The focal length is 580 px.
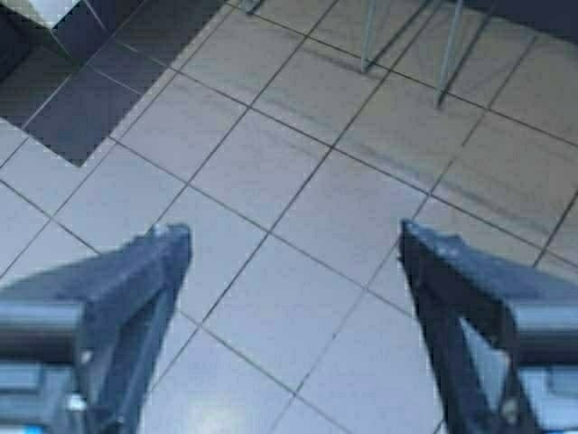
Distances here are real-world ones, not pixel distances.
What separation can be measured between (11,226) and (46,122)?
1.081 ft

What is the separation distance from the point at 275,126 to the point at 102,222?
20.41 inches

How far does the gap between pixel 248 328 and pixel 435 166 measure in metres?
0.59

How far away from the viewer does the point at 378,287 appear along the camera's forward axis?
1332 mm

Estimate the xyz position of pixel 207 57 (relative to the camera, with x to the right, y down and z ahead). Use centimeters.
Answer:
(-31.4, -42.1, 168.8)

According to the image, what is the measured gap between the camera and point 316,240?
1.40 meters

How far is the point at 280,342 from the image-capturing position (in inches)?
51.80

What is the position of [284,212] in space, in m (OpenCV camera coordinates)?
(-0.078, 0.025, 1.442)

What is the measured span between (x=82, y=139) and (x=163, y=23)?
0.44 meters

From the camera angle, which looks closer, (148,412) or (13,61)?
(148,412)

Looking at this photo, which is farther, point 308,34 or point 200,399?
point 308,34

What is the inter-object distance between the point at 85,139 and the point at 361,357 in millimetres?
985

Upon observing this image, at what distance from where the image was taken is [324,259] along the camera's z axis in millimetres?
1377

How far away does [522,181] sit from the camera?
4.464 ft

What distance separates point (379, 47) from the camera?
159.2 centimetres

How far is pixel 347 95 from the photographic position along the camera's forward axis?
154.3 cm

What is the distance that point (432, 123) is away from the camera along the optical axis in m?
1.46

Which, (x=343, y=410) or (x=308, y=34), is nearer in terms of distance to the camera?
(x=343, y=410)

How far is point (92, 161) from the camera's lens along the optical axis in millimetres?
1606

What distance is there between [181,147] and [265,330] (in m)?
0.56

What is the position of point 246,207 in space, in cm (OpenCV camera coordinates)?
(-17.4, 1.4, 146.2)
